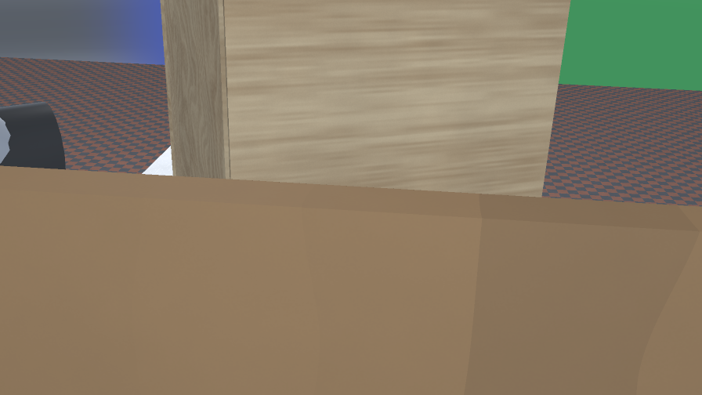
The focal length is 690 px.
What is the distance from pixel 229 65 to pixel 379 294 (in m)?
0.206

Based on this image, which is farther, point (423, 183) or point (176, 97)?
point (176, 97)

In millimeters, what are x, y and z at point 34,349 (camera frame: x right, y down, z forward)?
(-110, 53, 242)

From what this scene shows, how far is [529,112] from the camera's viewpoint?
46.4cm

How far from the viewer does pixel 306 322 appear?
22.9 centimetres

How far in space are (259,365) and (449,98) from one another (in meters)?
0.253

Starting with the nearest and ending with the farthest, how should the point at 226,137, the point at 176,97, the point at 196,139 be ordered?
the point at 226,137 < the point at 196,139 < the point at 176,97

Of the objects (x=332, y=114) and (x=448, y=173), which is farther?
(x=448, y=173)

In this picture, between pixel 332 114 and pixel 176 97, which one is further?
pixel 176 97

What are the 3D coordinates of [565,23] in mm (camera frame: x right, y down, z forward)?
(138, -112, 448)

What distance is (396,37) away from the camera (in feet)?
1.348

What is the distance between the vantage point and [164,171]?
1454 millimetres

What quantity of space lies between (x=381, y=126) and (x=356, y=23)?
0.066 metres

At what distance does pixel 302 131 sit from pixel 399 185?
78 mm

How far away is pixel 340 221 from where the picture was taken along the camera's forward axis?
0.701 ft

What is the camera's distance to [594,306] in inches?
8.58

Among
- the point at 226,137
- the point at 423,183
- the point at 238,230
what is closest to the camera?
the point at 238,230

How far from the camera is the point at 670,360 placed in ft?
0.732

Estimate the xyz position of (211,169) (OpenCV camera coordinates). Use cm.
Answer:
(-9.3, -1.9, 46.2)

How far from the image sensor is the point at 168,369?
240 mm

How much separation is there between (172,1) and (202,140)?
14.9 cm

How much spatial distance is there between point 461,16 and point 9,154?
1.843 feet

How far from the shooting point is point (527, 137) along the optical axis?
471 millimetres
